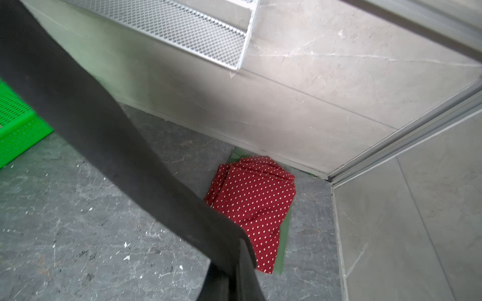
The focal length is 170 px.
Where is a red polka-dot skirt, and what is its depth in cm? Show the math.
Position in the image: (251, 192)
Opposite edges: (205, 196), (283, 219)
Size in the image = √((283 - 205)² + (219 - 196)²) = 81 px
True size ≈ 19.5 cm
Depth = focal length · true size / size in the image = 170 · 19.5 / 81 = 40.9 cm
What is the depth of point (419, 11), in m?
0.242
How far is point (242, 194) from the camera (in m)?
0.415
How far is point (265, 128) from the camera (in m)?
0.515
